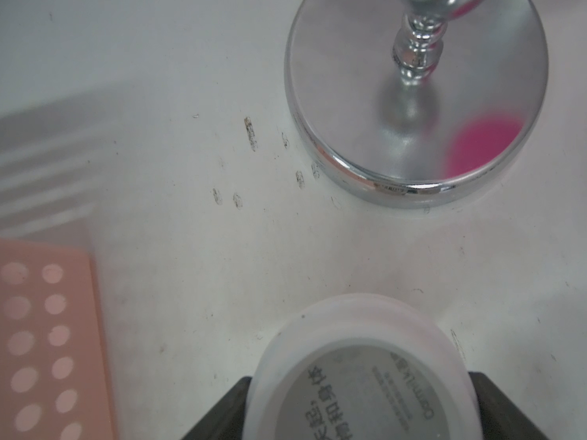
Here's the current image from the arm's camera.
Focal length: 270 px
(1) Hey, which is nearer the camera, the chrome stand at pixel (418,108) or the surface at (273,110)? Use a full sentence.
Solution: Looking at the chrome stand at pixel (418,108) and the surface at (273,110), what sits nearer the lens is the chrome stand at pixel (418,108).
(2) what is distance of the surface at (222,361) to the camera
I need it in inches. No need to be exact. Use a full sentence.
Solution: From where the picture was taken, the surface at (222,361) is about 6in away.
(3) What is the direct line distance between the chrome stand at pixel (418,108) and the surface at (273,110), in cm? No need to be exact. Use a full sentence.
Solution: The segment joining the chrome stand at pixel (418,108) and the surface at (273,110) has a length of 9cm.
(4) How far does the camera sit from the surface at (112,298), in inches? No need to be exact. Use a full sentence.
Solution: The distance between the lens and the surface at (112,298) is 7in.
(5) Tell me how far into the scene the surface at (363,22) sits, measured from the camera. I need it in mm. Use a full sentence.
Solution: The camera is separated from the surface at (363,22) by 151mm.
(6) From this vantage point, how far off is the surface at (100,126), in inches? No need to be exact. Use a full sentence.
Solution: In camera coordinates, the surface at (100,126) has a depth of 8in.
